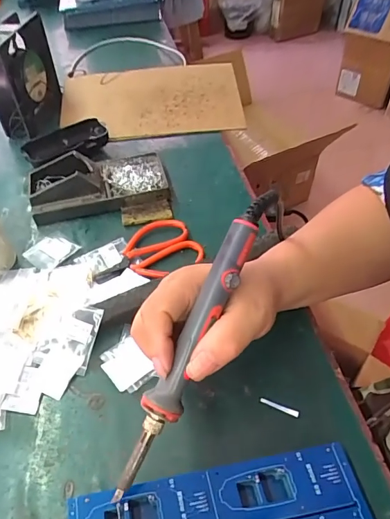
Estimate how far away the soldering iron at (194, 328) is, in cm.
27.0
